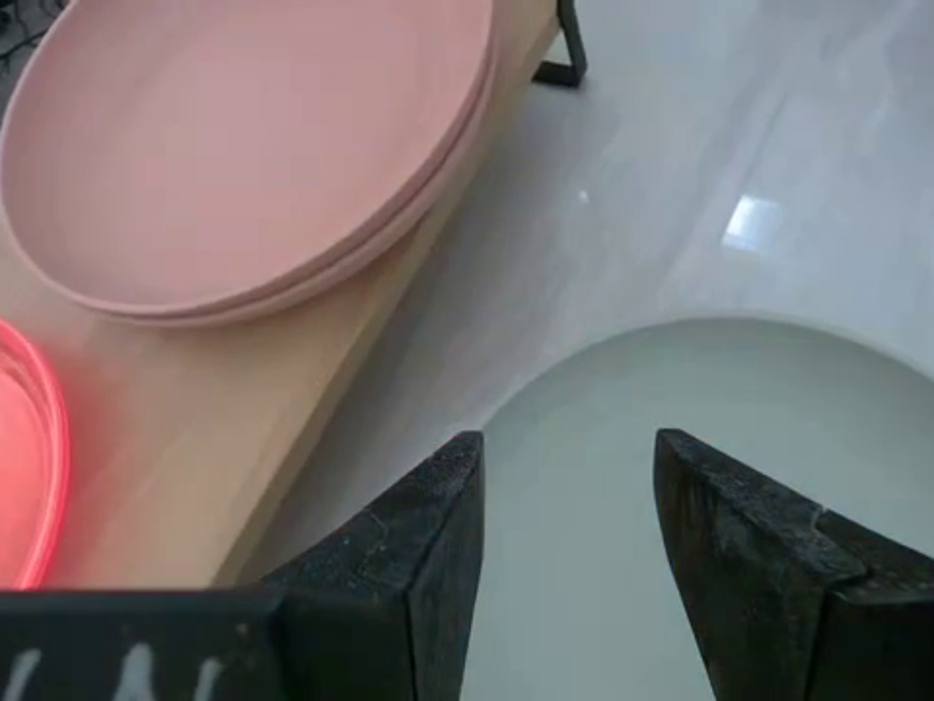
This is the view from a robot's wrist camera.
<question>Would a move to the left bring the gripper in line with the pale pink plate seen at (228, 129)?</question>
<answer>Yes</answer>
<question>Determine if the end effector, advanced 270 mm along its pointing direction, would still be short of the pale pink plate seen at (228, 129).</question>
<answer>No</answer>
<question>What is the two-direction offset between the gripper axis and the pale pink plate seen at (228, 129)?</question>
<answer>132 mm to the left, then 56 mm up</answer>
